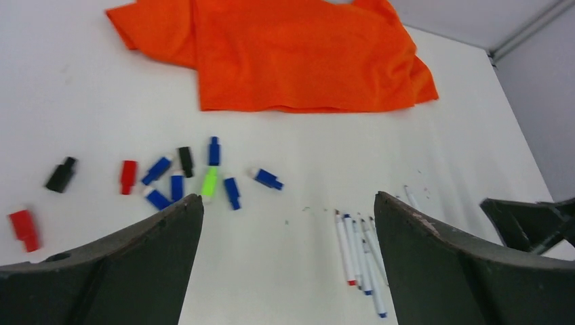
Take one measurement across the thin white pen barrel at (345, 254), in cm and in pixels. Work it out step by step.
Physical span ≈ 7.7 cm
Edge pixels: (337, 216), (351, 282)
Span in the image = √((351 − 337)² + (282 − 216)²) = 67 px
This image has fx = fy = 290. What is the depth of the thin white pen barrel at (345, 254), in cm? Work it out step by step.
Distance from the camera = focal length × physical span ÷ span in the image = 290 × 7.7 ÷ 67 = 33.3 cm
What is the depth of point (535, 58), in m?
0.65
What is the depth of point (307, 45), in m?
0.43
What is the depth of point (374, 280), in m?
0.34
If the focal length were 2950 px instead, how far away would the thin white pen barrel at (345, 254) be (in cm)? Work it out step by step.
Distance from the camera = focal length × physical span ÷ span in the image = 2950 × 7.7 ÷ 67 = 339.0 cm
